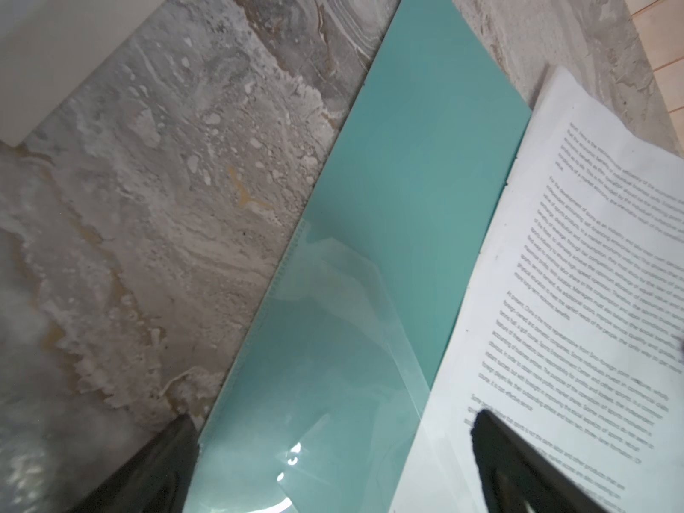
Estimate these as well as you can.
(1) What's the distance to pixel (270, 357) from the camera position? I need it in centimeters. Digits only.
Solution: 11
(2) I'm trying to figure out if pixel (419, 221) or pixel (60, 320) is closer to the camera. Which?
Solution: pixel (60, 320)
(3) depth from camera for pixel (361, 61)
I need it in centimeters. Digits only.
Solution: 14
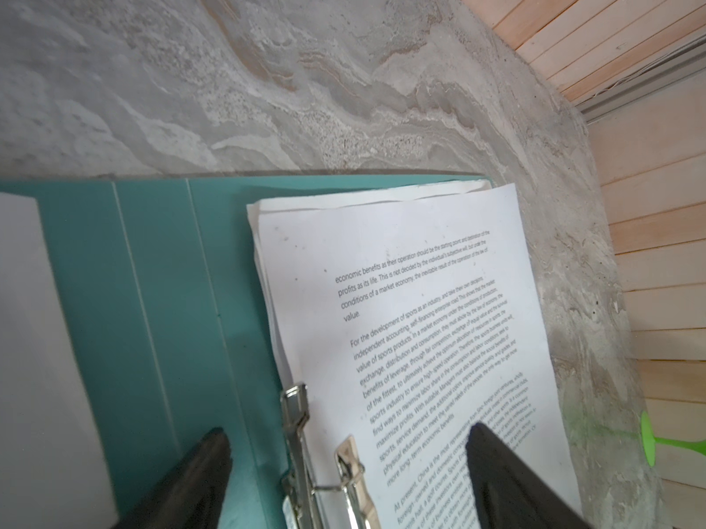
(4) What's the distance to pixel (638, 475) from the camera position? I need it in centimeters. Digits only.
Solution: 40
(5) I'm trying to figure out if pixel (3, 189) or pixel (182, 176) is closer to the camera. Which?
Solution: pixel (3, 189)
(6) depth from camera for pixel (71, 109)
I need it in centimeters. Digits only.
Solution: 9
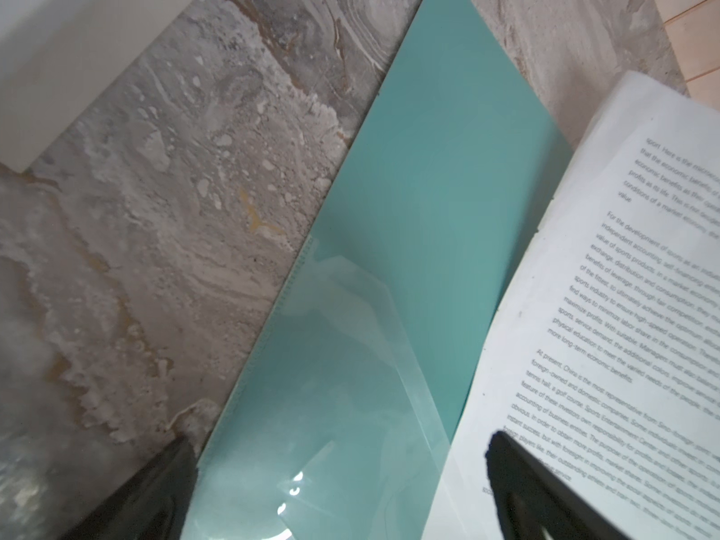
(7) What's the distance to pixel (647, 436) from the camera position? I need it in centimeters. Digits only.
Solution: 19
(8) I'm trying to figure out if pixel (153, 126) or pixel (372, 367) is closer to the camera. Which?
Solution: pixel (153, 126)
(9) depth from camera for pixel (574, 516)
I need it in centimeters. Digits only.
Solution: 6
